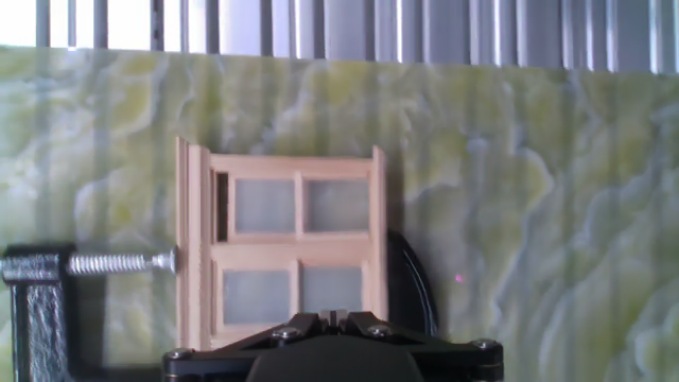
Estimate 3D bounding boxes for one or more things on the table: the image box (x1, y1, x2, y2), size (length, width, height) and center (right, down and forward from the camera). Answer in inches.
1. wooden toy cabinet: [176, 138, 388, 350], [5.7, 5.5, 1.0], [-1.6, 1.5, 13.8] in

